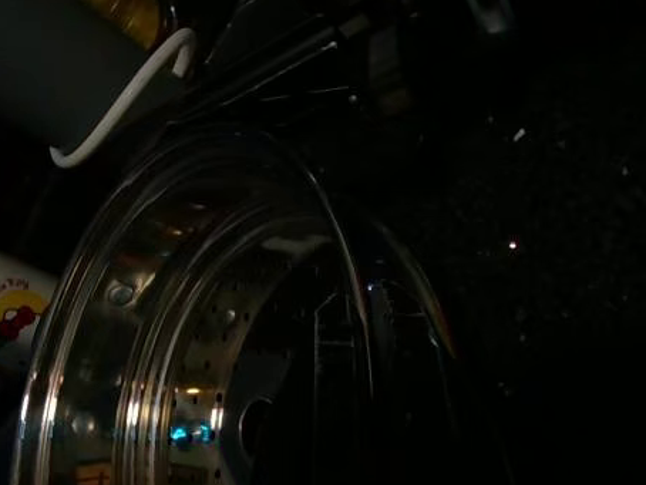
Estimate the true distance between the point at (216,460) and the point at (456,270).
~4.1 inches
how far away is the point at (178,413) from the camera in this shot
~7.8 inches
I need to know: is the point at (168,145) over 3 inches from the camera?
yep
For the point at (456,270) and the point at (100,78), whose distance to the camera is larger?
the point at (100,78)
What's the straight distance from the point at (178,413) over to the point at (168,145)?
~3.7 inches
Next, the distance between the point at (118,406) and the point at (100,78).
~12.7 inches
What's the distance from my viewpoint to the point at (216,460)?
~7.5 inches
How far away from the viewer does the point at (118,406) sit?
~7.8 inches
